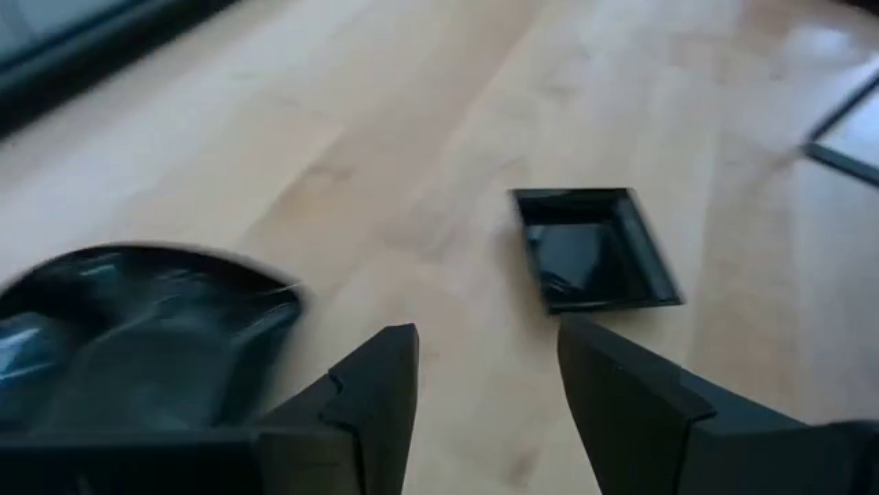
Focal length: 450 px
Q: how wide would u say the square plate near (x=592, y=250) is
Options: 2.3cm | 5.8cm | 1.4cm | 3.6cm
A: 5.8cm
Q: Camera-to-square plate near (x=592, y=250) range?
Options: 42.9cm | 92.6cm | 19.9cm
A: 19.9cm
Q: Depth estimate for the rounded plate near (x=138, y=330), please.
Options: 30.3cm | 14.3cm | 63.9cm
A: 14.3cm
